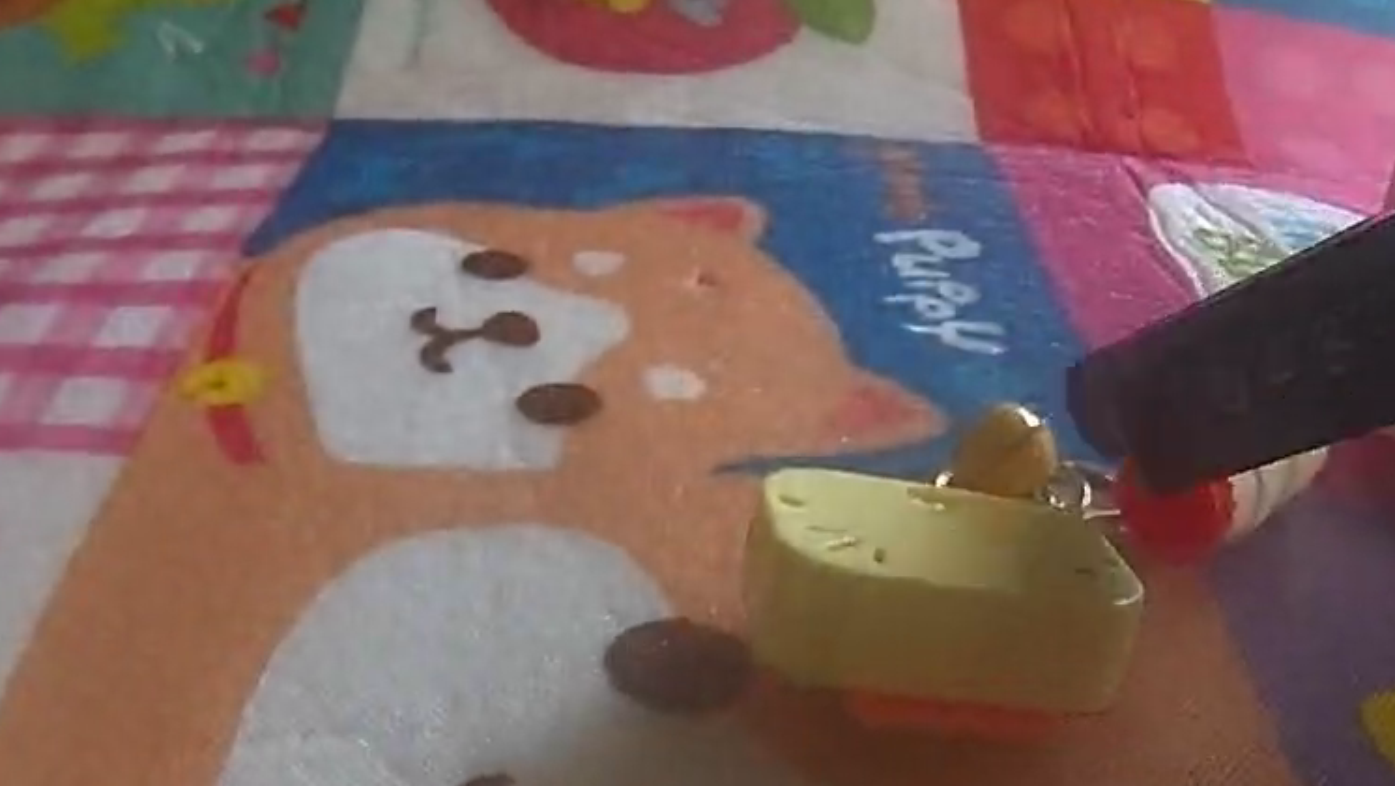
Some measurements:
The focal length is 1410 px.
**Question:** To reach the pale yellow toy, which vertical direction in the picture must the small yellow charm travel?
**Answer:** down

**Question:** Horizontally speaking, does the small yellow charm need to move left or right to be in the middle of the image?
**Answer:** left

